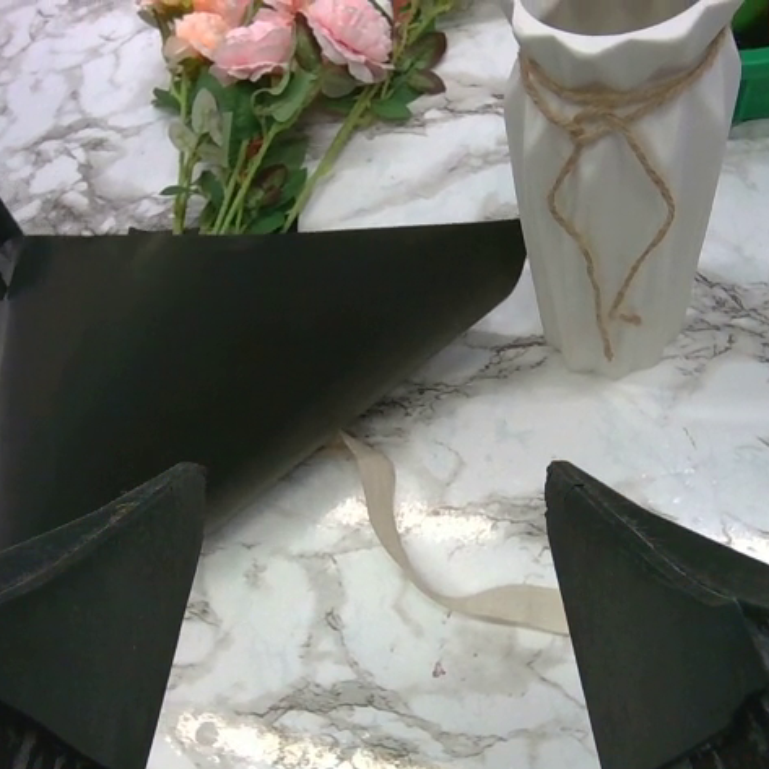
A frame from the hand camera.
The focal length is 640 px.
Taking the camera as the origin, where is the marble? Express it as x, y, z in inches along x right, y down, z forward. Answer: [8.0, 0.9, 13.6]
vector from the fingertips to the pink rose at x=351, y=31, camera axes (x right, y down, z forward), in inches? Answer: [-1.0, -10.8, 11.8]
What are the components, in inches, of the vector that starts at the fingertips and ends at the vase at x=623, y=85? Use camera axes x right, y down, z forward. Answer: [2.8, -4.2, 1.3]
